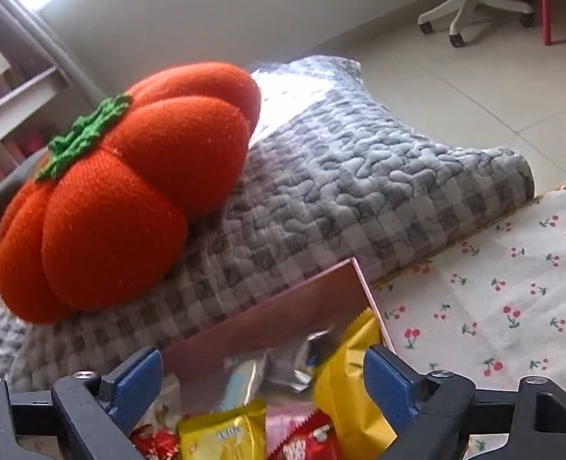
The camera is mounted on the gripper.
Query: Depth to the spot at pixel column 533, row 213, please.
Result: 305 millimetres.
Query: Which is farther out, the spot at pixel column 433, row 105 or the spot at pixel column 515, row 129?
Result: The spot at pixel column 433, row 105 is the farther one.
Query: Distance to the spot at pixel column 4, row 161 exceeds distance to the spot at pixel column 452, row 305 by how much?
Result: It's 1190 millimetres farther away.
